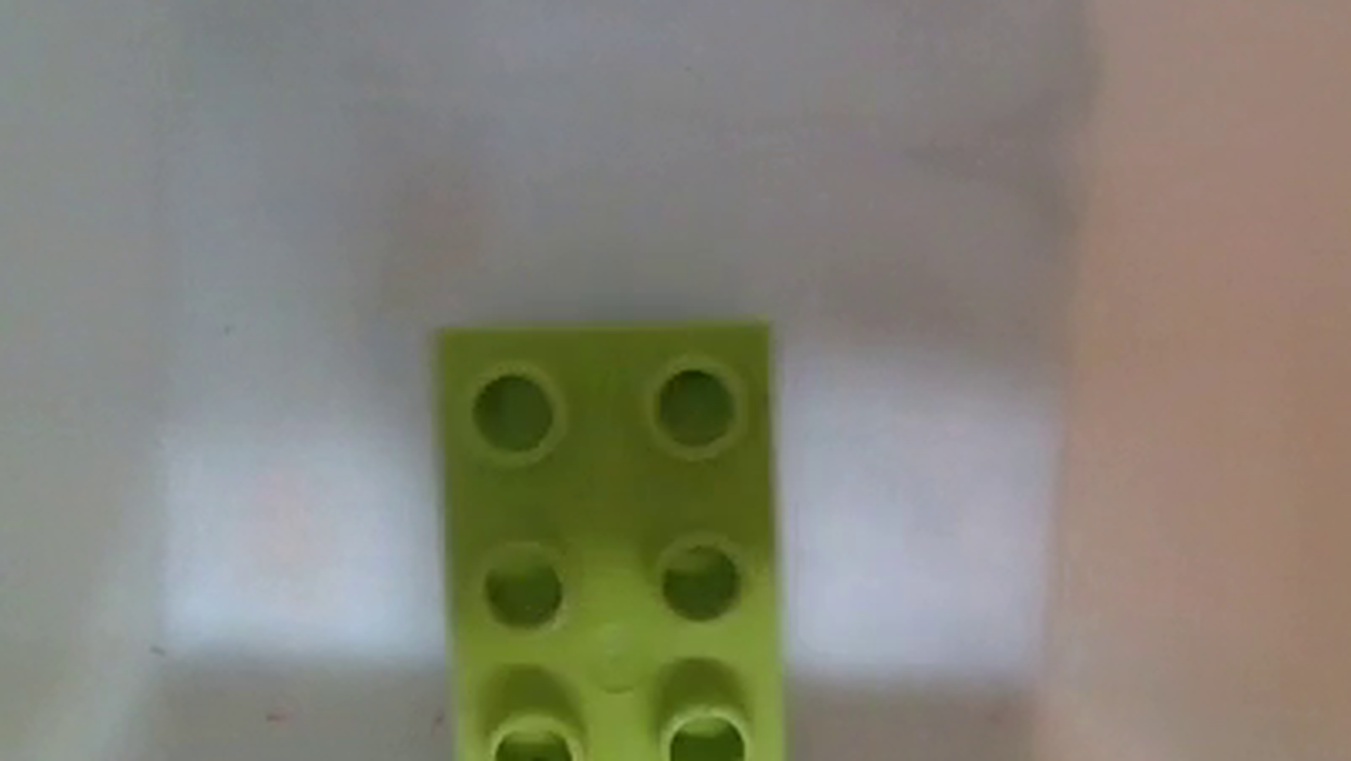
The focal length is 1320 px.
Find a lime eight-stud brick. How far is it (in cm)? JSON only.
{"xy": [611, 638], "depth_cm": 12.5}
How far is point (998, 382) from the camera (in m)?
0.149
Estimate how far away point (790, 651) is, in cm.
14.9
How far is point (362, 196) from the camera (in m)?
0.137
